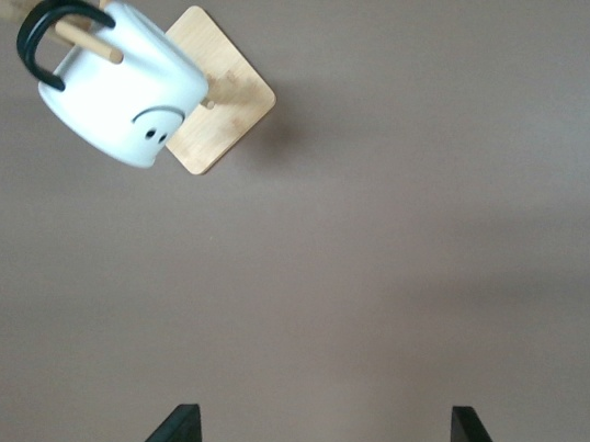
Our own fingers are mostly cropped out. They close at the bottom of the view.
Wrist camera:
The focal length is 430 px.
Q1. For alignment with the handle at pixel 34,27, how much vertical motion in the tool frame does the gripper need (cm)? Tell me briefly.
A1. Moving 20.3 cm up aligns it.

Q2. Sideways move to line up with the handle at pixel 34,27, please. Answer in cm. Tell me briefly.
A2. 18.9 cm left.

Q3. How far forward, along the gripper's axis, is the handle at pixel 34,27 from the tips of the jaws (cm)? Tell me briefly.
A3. 11.9 cm from the fingertips.

